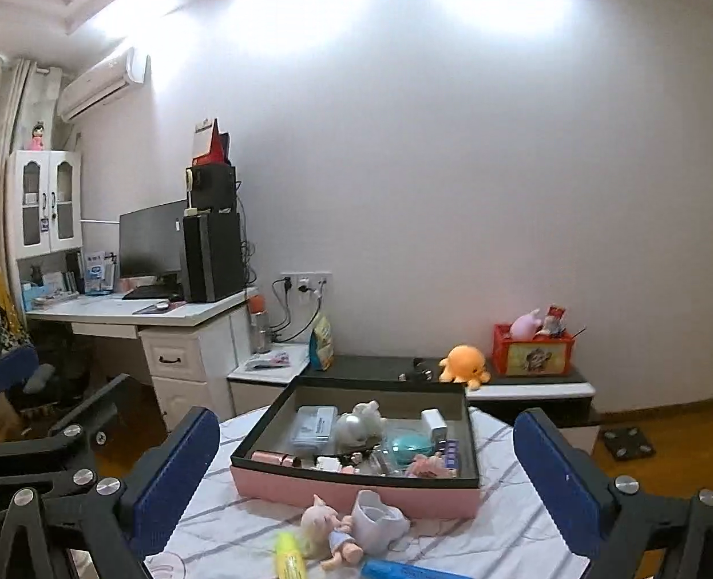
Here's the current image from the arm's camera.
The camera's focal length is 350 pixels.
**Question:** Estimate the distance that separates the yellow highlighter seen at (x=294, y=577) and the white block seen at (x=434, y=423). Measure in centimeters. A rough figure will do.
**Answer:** 27 centimetres

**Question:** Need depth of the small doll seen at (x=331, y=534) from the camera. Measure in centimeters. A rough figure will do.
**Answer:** 27 centimetres

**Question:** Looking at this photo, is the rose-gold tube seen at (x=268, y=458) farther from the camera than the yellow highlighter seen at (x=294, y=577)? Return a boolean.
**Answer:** true

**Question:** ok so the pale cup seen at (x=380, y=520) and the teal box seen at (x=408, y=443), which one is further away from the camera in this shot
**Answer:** the teal box

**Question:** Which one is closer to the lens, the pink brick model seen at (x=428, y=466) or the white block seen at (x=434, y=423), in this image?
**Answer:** the pink brick model

